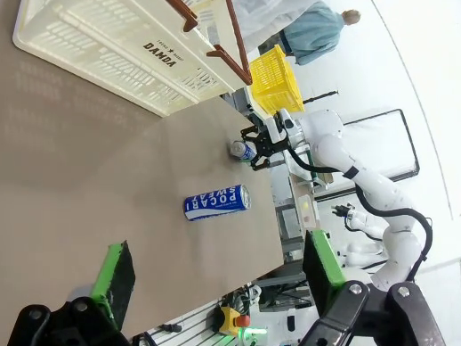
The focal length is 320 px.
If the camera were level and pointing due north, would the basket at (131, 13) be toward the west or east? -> west
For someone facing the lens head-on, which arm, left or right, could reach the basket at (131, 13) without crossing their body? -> right
